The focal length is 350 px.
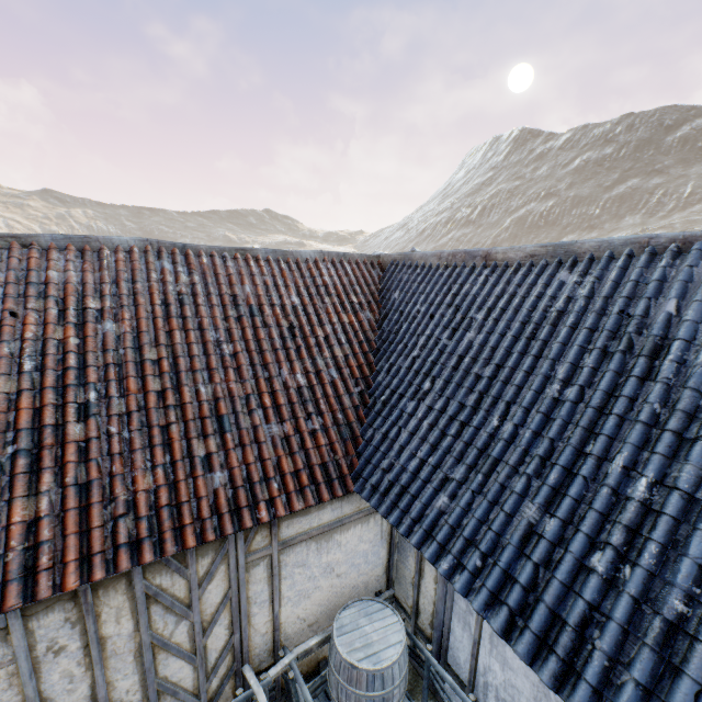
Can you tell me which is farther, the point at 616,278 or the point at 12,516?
the point at 616,278

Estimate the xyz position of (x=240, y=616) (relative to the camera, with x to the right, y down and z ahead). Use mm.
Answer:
(-1291, 3114, 4109)

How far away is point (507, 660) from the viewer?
3781 millimetres

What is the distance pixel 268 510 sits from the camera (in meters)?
3.95

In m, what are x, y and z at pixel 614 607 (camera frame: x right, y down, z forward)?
(1.78, 1.73, 2.37)

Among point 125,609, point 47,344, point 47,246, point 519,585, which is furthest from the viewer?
point 47,246

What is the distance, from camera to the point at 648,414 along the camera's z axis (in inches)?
112

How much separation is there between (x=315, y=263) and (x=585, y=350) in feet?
15.3

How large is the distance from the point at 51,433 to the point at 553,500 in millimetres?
4798

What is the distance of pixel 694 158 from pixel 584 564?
325ft

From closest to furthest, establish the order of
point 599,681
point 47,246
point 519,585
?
point 599,681, point 519,585, point 47,246

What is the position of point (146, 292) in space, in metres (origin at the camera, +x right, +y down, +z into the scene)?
(-2.85, -0.82, 4.89)

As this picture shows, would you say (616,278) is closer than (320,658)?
Yes

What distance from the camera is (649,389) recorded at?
2965mm

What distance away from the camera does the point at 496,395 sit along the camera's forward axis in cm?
389

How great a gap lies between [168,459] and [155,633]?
1.75m

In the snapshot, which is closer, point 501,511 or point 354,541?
point 501,511

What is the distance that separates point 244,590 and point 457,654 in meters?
2.82

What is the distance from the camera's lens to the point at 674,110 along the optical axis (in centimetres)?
7456

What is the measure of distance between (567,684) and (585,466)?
148 centimetres

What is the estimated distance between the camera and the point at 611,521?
2660 mm

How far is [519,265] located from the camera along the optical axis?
4.79 meters

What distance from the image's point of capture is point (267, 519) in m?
3.85
